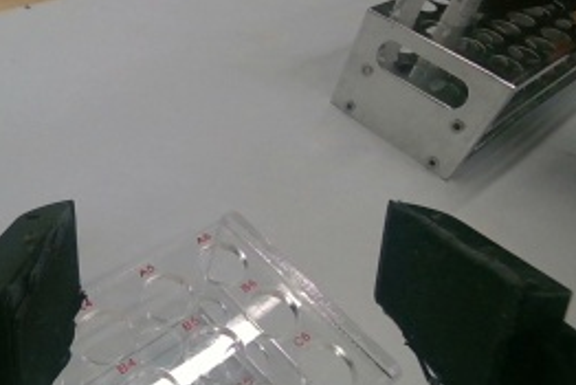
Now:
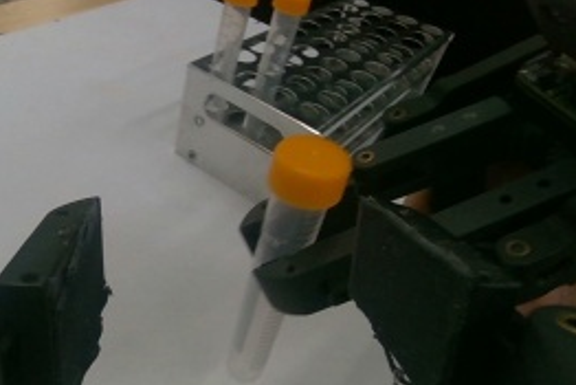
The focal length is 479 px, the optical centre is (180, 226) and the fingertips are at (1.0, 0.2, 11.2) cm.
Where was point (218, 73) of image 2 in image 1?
[399, 20]
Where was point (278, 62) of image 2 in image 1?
[466, 13]
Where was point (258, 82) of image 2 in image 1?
[441, 32]
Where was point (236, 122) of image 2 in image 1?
[406, 73]
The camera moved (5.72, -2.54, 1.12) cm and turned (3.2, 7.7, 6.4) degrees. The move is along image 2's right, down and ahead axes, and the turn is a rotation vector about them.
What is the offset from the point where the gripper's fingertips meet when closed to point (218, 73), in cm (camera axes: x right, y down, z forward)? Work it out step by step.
Match in image 1: (399, 20)
Lens distortion: small
Without the rotation = (399, 20) rotated by (-3.2, -7.7, -6.4) degrees = (301, 42)
Disparity in x = 301 - 218 = 83 px
Pixels from centre = 301 - 180 = 121 px
Depth = (focal length × move right - pixels from centre × move ahead) / disparity = (479 × 5.72 - 121 × 1.12) / 83 = (2739.88 - 135.52) / 83 = 2604.36 / 83 = 31.4 cm
Right of the camera = (x - centre x) × depth / focal length = (218 - 180) × 31.4 / 479 = 2.5 cm
Down from the camera = (y - centre y) × depth / focal length = (73 - 226) × 31.4 / 479 = -10.0 cm
Offset = (right, down, depth) - fingertips = (2.5, -10.0, 31.4) - (1.0, 0.2, 11.2) = (1.5, -10.2, 20.2) cm
If I closed now, would that point be between the fingertips? no
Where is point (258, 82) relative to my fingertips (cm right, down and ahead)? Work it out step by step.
Match in image 1: (441, 32)
Lens distortion: small
Without the rotation = (441, 32) rotated by (-3.2, -7.7, -6.4) degrees = (339, 50)
Disparity in x = 339 - 258 = 81 px
Pixels from centre = 339 - 180 = 159 px
Depth = (focal length × move right - pixels from centre × move ahead) / disparity = (479 × 5.72 - 159 × 1.12) / 81 = (2739.88 - 178.08) / 81 = 2561.8 / 81 = 31.6 cm
Right of the camera = (x - centre x) × depth / focal length = (258 - 180) × 31.6 / 479 = 5.1 cm
Down from the camera = (y - centre y) × depth / focal length = (82 - 226) × 31.6 / 479 = -9.5 cm
Offset = (right, down, depth) - fingertips = (5.1, -9.5, 31.6) - (1.0, 0.2, 11.2) = (4.1, -9.7, 20.4) cm
If I closed now, would that point be between the fingertips? no
